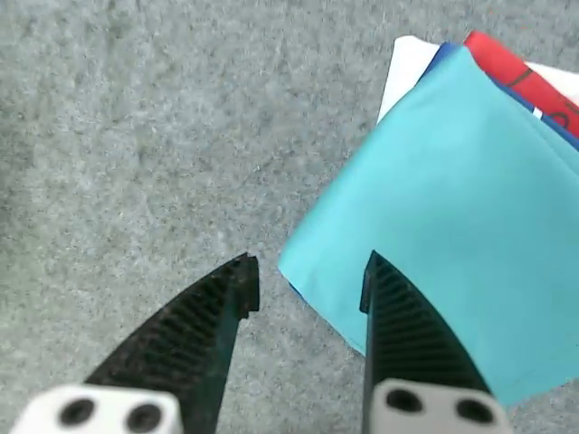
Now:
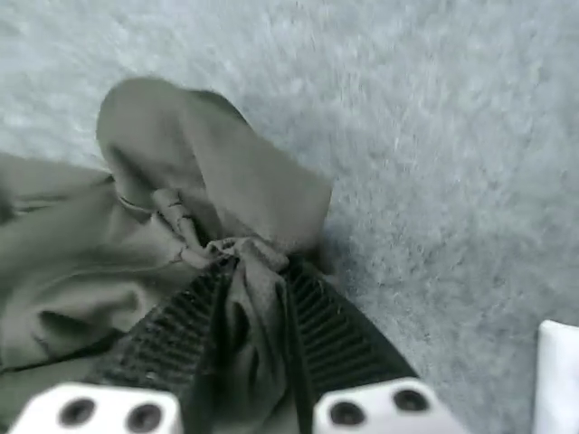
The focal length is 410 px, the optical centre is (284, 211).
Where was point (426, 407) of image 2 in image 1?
on the gripper
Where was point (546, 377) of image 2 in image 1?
[392, 76]
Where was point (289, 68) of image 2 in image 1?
out of view
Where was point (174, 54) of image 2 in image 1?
out of view
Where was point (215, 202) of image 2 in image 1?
out of view
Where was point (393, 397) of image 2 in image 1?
on the gripper
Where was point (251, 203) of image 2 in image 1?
out of view
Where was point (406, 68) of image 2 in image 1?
out of view
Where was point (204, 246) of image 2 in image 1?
out of view
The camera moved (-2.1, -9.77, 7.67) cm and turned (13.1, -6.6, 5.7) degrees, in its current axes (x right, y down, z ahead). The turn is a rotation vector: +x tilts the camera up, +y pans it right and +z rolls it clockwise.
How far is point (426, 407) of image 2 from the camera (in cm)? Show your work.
In image 1: it moves with the camera, so can't triangulate
Depth by eye ≈ 7.6 cm
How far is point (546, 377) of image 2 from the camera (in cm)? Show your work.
In image 1: (392, 76)
Lens distortion: small
Without the rotation = (392, 76) rotated by (-13.1, 6.6, -5.7) degrees = (428, 159)
Shift in y = 159 - 377 = -218 px
Pixels from centre = 159 - 211 = -52 px
Depth = (focal length · move down - pixels from centre · move ahead) / shift = (410 · (-9.77) - (-52) · 7.67) / (-218) = (-4005.7 - (-398.84)) / (-218) = -3606.86 / (-218) = 16.5 cm
